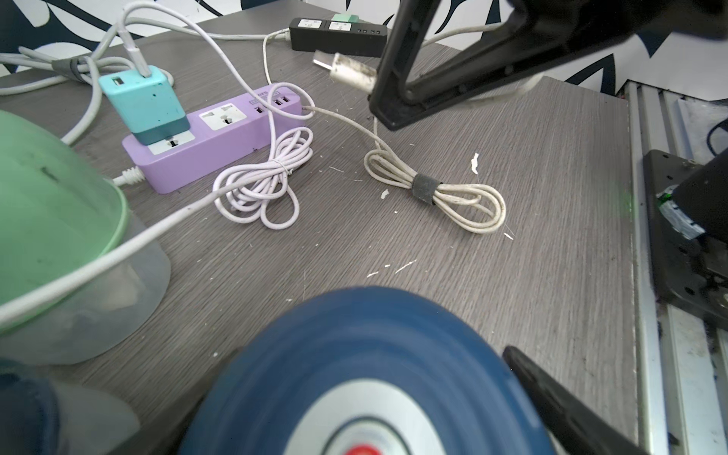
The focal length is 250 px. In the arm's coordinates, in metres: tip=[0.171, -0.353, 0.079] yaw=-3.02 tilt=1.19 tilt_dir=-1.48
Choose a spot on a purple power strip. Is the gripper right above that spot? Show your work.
Purple power strip: pixel (228, 131)
Going straight down, the gripper lands at: (363, 395)
Error right in the picture ≈ -0.131 m
Error up in the picture ≈ 0.190 m
Picture right, in the arm's axes = (cos(yaw), sin(yaw)) = (cos(-3.02), sin(-3.02)) = (-0.993, -0.121)
Picture up, in the arm's axes = (-sin(yaw), cos(yaw)) = (0.121, -0.993)
Move = error right · picture right + error up · picture up = -0.131 · (-0.993, -0.121) + 0.190 · (0.121, -0.993) = (0.153, -0.173) m
Target = tip + move = (0.171, -0.353) + (0.153, -0.173) = (0.324, -0.526) m
Distance to move = √(0.153² + (-0.173)²) = 0.231 m
Lined up (within 0.02 m)? 0.231 ≥ 0.02, so no
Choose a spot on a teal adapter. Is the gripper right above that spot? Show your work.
Teal adapter: pixel (145, 101)
Going straight down, the gripper lands at: (363, 395)
Error right in the picture ≈ -0.176 m
Error up in the picture ≈ 0.171 m
Picture right, in the arm's axes = (cos(yaw), sin(yaw)) = (cos(-3.02), sin(-3.02)) = (-0.993, -0.121)
Picture up, in the arm's axes = (-sin(yaw), cos(yaw)) = (0.121, -0.993)
Move = error right · picture right + error up · picture up = -0.176 · (-0.993, -0.121) + 0.171 · (0.121, -0.993) = (0.195, -0.149) m
Target = tip + move = (0.171, -0.353) + (0.195, -0.149) = (0.366, -0.502) m
Distance to move = √(0.195² + (-0.149)²) = 0.245 m
Lined up (within 0.02 m)? 0.245 ≥ 0.02, so no
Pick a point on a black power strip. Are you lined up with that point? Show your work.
Black power strip: pixel (350, 38)
Going straight down, the gripper lands at: (363, 395)
Error right in the picture ≈ -0.030 m
Error up in the picture ≈ 0.446 m
Picture right, in the arm's axes = (cos(yaw), sin(yaw)) = (cos(-3.02), sin(-3.02)) = (-0.993, -0.121)
Picture up, in the arm's axes = (-sin(yaw), cos(yaw)) = (0.121, -0.993)
Move = error right · picture right + error up · picture up = -0.030 · (-0.993, -0.121) + 0.446 · (0.121, -0.993) = (0.084, -0.439) m
Target = tip + move = (0.171, -0.353) + (0.084, -0.439) = (0.255, -0.792) m
Distance to move = √(0.084² + (-0.439)²) = 0.447 m
Lined up (within 0.02 m)? 0.447 ≥ 0.02, so no
